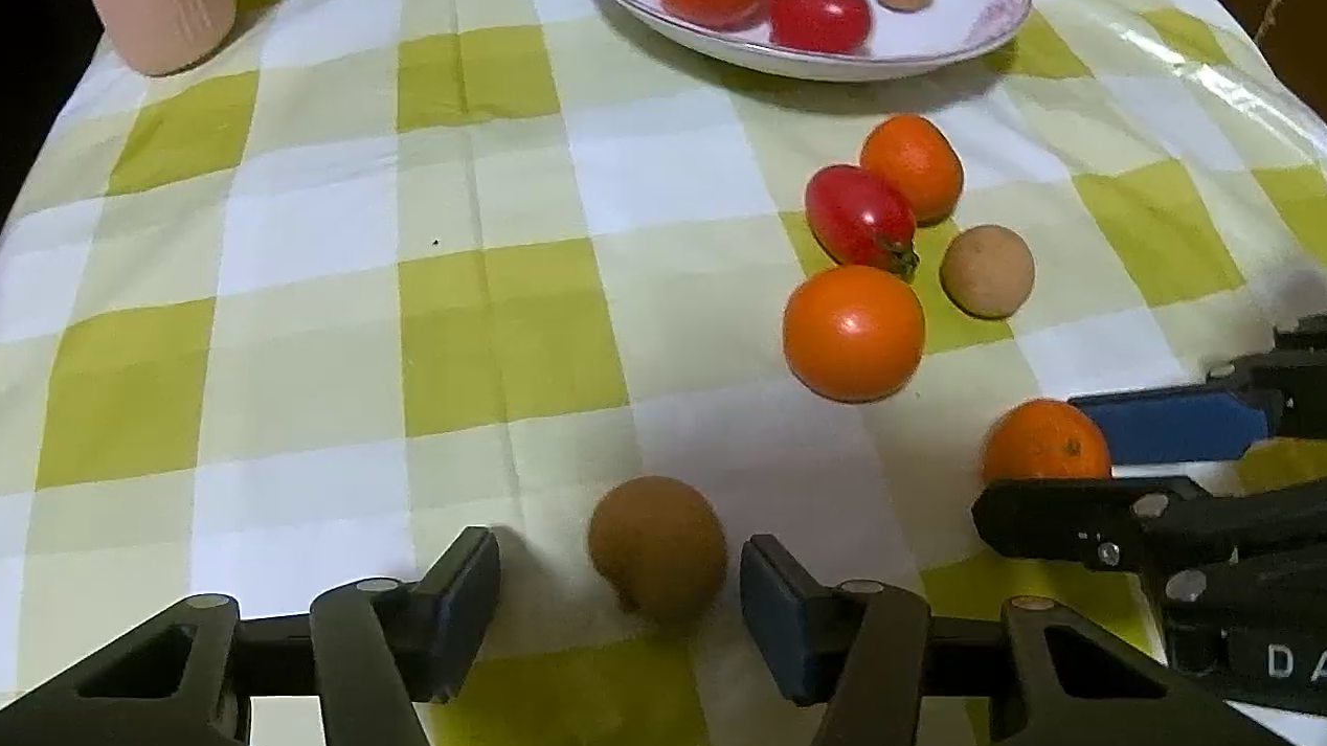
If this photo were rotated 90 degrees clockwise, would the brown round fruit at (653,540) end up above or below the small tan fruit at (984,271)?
Above

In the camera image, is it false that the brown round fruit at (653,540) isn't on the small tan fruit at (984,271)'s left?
Yes

